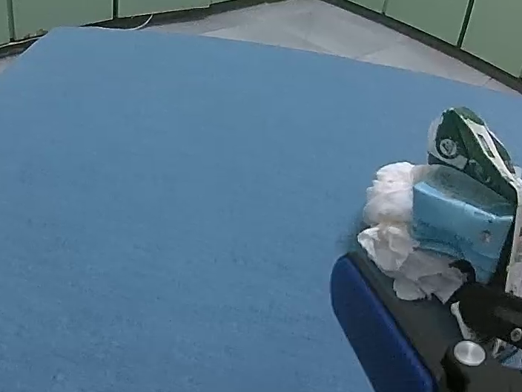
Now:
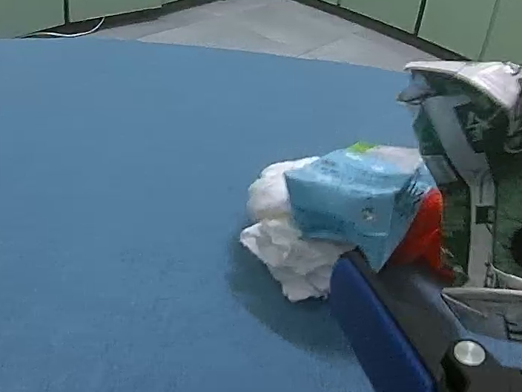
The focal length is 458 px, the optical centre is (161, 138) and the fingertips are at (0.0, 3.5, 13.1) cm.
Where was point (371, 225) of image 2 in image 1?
[487, 246]
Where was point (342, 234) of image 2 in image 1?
[457, 251]
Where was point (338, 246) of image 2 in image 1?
[447, 260]
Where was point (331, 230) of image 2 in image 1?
[447, 245]
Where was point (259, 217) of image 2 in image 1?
[378, 221]
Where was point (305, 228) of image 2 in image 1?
[422, 239]
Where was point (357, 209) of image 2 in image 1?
[477, 230]
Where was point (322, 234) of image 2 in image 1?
[437, 247]
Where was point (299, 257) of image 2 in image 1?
[412, 265]
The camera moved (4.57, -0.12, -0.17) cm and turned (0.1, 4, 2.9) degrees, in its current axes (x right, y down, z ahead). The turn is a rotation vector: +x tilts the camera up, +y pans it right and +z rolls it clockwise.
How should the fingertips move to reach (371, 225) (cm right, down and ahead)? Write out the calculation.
Same point in image 1: (487, 246)
Lens distortion: too large to triangulate
Depth by eye ≈ 16.8 cm
Right of the camera ≈ 8.4 cm
Down from the camera ≈ 3.5 cm
From the fingertips = (right, down, depth) - fingertips = (8.4, 3.5, 16.8) - (0.0, 3.5, 13.1) = (8.4, 0.0, 3.7) cm
Would the fingertips close on that exact spot? no
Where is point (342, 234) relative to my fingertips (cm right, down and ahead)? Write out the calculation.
Same point in image 1: (457, 251)
Lens distortion: too large to triangulate
Depth by eye ≈ 17.6 cm
Right of the camera ≈ 7.5 cm
Down from the camera ≈ 4.0 cm
From the fingertips = (right, down, depth) - fingertips = (7.5, 4.0, 17.6) - (0.0, 3.5, 13.1) = (7.5, 0.5, 4.5) cm
Would the fingertips close on that exact spot? no
